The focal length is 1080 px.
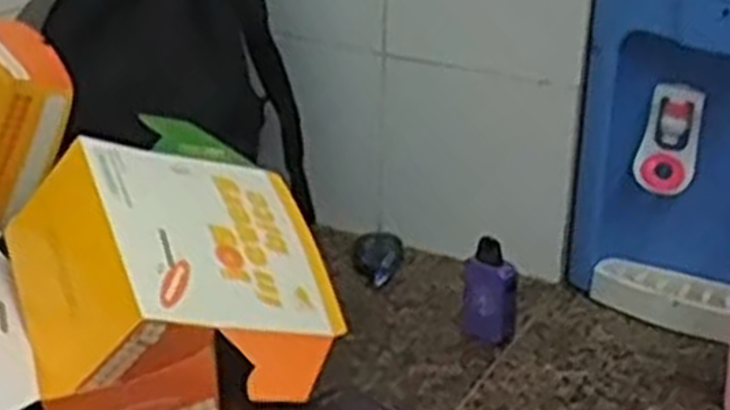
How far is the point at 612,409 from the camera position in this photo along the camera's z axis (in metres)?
0.824

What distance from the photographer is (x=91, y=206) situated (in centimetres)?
79.1

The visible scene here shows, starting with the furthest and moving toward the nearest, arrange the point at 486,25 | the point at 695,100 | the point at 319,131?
1. the point at 319,131
2. the point at 486,25
3. the point at 695,100

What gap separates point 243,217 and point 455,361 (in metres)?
0.208

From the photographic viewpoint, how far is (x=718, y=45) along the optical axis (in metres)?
0.835

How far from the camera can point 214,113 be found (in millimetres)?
1009

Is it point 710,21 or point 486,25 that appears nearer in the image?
point 710,21

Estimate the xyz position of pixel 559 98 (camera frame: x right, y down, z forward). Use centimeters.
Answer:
(17.3, -9.5, 94.9)

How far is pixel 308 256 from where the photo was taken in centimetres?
86.2

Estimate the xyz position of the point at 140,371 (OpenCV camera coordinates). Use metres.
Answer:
(-0.152, 0.113, 0.753)

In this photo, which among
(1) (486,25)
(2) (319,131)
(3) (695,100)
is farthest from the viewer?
(2) (319,131)

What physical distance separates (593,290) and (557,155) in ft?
0.428

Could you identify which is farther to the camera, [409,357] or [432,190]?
[432,190]

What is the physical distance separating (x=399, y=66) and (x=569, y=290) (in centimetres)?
26.6

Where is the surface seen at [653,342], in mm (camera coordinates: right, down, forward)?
(249, 119, 916)

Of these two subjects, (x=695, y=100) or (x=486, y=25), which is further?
(x=486, y=25)

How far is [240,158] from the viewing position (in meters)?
0.922

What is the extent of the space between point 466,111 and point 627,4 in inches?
7.72

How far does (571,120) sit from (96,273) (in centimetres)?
43.2

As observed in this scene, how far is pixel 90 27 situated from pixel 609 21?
478 millimetres

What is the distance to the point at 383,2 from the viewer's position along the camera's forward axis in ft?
3.295

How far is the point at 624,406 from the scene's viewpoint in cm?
82.8

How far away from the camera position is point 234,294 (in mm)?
788
